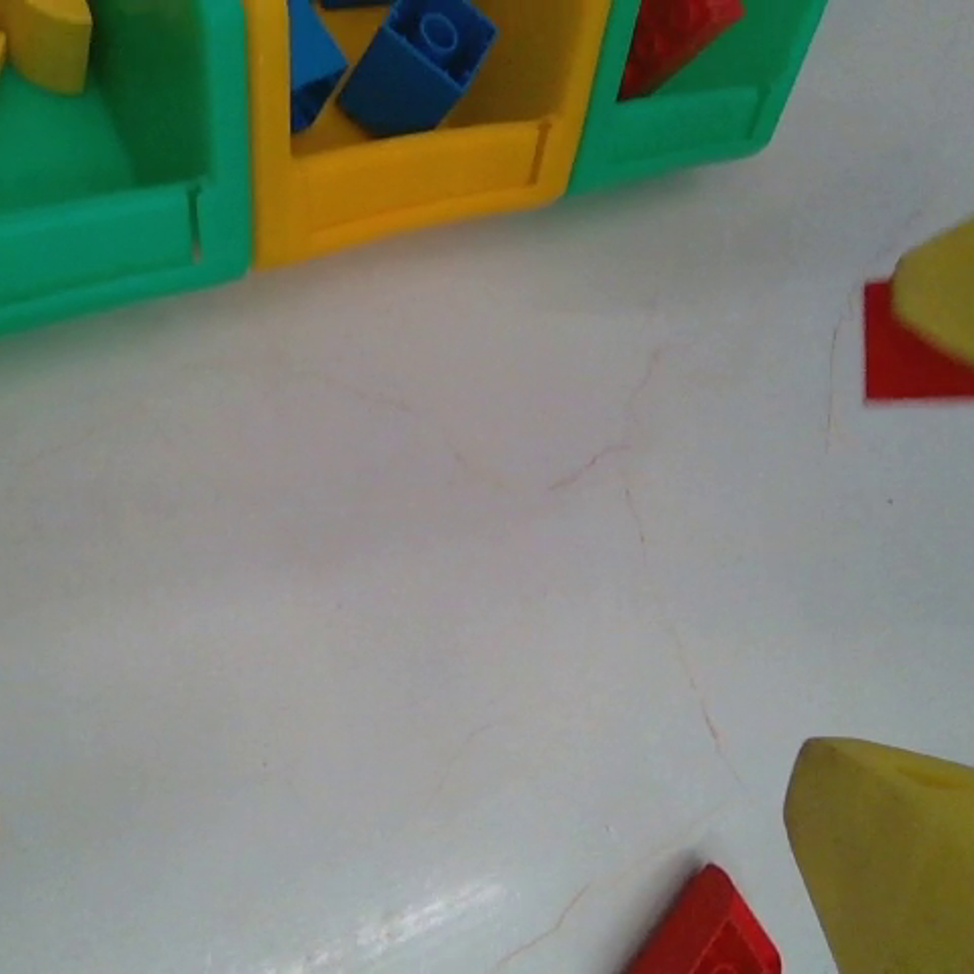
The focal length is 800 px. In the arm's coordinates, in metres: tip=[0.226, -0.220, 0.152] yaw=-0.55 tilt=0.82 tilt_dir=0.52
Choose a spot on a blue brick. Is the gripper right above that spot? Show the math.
Blue brick: at (425, 55)
Going straight down, the gripper lands at: (154, 733)
Offset right in the picture ≈ 0.061 m
Offset up in the picture ≈ 0.198 m
Picture right, in the arm's axes = (cos(yaw), sin(yaw)) = (cos(-0.55), sin(-0.55)) = (0.853, -0.523)
Picture up, in the arm's axes = (-sin(yaw), cos(yaw)) = (0.523, 0.853)
Move = offset right × picture right + offset up × picture up = 0.061 × (0.853, -0.523) + 0.198 × (0.523, 0.853) = (0.156, 0.137) m
New position = tip + move = (0.226, -0.220) + (0.156, 0.137) = (0.382, -0.083) m
Length of the move = √(0.156² + 0.137²) = 0.208 m
Lined up (within 0.02 m)? 0.208 ≥ 0.02, so no
